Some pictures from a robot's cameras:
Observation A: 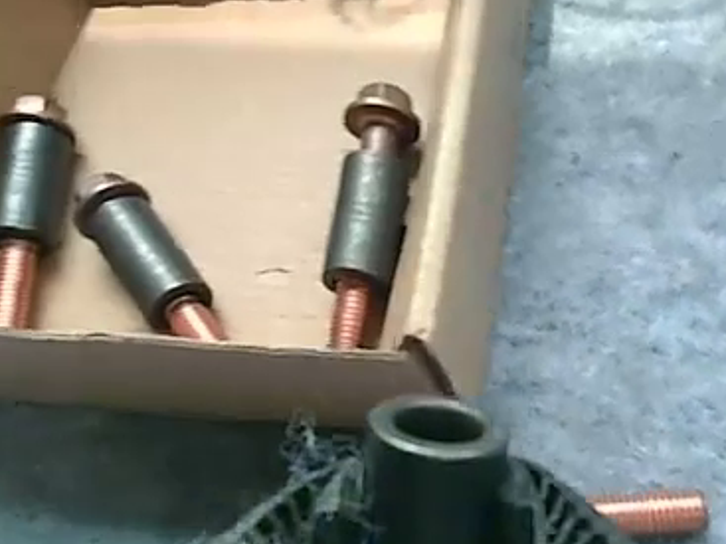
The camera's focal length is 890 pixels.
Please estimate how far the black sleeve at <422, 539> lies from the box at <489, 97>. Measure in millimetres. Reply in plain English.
Straight line: 120 mm.
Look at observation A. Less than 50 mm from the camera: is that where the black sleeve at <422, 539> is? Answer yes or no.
No
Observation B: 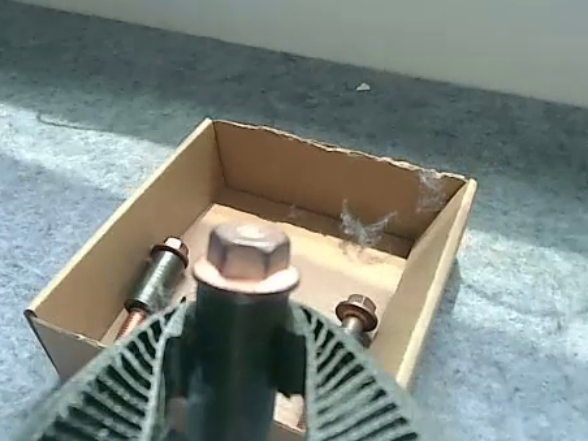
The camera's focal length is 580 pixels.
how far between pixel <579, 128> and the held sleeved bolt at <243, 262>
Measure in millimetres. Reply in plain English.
Straight line: 369 mm.
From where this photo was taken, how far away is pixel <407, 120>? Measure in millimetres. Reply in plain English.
Close to 417 mm.
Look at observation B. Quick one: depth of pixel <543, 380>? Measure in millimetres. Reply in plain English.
Pixel <543, 380> sits about 265 mm away.
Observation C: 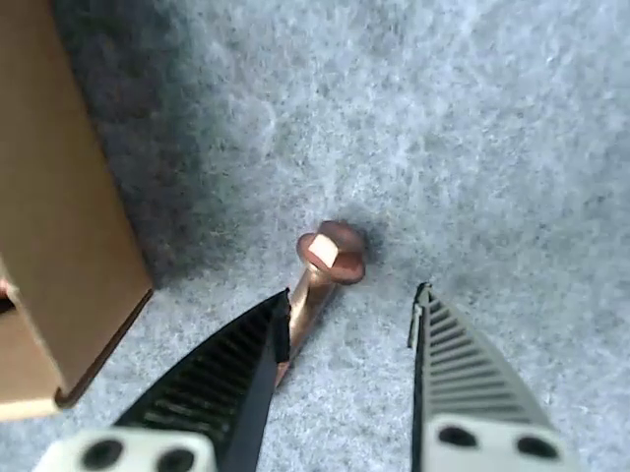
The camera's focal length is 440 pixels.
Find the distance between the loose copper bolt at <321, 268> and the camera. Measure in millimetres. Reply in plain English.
Around 123 mm.
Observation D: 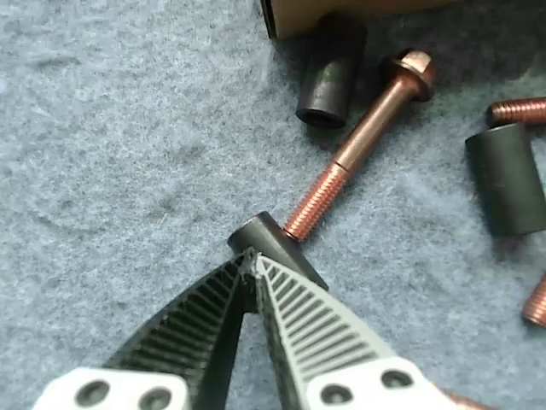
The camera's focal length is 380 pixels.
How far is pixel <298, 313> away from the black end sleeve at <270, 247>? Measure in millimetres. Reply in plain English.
approx 27 mm
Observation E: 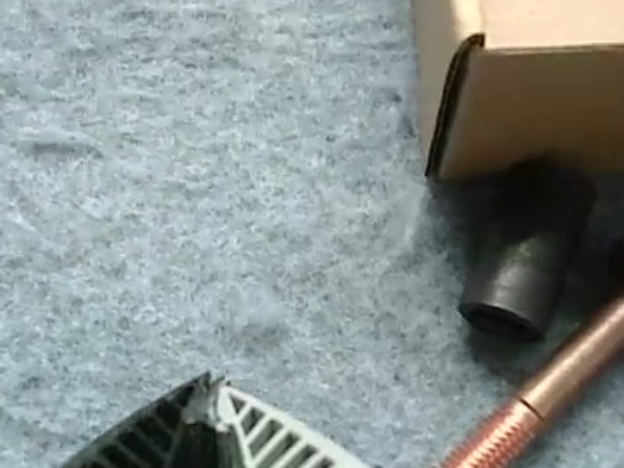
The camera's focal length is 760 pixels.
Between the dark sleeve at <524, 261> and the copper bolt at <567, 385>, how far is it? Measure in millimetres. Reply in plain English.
It's about 25 mm.
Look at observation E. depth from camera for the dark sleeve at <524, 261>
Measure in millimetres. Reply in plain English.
It's about 153 mm away.
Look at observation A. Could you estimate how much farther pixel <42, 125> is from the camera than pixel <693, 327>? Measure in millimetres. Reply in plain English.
Pixel <42, 125> is farther by 64 mm.
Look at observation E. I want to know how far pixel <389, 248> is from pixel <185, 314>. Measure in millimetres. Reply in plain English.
It's about 47 mm.
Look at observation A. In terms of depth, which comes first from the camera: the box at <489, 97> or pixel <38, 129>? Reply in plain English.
The nearer one is the box at <489, 97>.
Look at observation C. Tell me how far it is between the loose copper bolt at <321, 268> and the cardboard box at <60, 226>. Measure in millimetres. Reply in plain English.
65 mm
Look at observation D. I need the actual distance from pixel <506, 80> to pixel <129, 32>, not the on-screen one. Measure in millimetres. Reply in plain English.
That's roughly 141 mm.
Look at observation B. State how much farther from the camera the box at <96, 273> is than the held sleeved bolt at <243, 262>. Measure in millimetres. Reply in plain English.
It's 164 mm deeper.
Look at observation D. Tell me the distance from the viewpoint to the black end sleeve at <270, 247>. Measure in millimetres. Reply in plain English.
121 mm or so.
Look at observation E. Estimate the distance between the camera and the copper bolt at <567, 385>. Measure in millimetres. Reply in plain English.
Depth: 151 mm.
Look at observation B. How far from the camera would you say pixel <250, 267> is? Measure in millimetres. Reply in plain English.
Close to 104 mm.
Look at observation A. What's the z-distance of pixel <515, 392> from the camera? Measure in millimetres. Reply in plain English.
Its depth is about 202 mm.
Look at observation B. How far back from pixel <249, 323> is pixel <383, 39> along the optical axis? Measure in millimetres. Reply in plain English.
Just about 347 mm.
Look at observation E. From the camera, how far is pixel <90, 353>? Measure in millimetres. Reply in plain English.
It's 164 mm away.
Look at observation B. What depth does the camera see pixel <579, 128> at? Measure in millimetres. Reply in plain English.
Roughly 404 mm from the viewpoint.
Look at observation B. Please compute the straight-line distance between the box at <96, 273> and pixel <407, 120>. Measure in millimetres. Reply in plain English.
Somewhere around 246 mm.
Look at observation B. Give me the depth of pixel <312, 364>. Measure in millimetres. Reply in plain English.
102 mm or so.
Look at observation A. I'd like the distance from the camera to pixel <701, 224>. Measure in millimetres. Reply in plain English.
Roughly 207 mm.
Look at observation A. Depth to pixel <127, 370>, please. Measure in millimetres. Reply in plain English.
It's roughly 195 mm from the lens.
